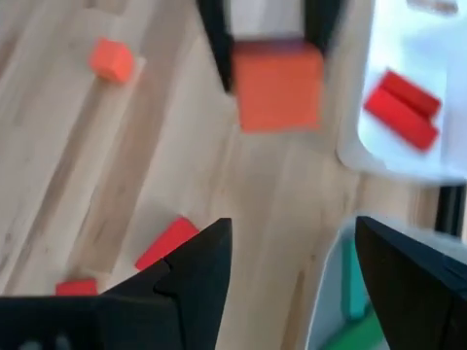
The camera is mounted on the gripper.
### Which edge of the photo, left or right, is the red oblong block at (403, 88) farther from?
left

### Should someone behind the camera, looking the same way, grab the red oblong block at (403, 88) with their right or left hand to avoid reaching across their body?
right

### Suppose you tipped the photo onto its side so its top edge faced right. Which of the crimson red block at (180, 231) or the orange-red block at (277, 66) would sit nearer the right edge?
the orange-red block

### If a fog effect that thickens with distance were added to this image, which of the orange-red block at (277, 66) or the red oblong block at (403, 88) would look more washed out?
the red oblong block

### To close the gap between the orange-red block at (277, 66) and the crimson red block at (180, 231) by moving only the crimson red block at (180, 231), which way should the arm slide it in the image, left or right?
right

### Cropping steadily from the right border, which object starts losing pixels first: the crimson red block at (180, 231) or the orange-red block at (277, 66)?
the orange-red block

